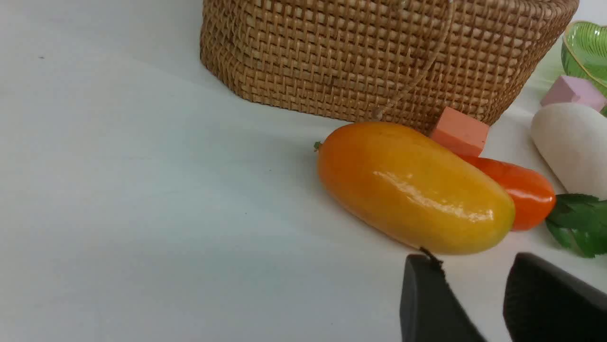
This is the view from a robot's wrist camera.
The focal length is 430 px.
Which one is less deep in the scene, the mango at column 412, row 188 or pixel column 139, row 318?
Pixel column 139, row 318, by the look of it.
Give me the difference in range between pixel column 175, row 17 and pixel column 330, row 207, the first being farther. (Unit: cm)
It's 11.6cm farther away.
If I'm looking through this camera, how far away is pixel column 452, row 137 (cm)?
About 29.3cm from the camera.
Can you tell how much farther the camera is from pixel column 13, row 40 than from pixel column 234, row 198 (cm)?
Approximately 4.9cm.
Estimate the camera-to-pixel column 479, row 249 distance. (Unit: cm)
It's roughly 24.2cm from the lens.
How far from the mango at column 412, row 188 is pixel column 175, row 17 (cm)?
Around 28.1cm, point to point.
